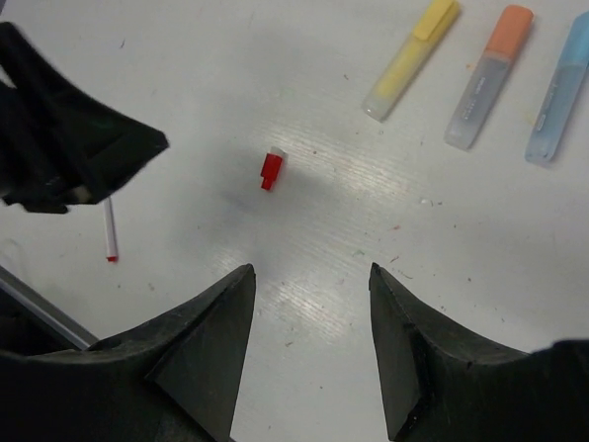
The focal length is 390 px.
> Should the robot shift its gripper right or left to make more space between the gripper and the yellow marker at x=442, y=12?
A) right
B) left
B
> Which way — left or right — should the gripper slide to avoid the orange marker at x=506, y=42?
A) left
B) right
A
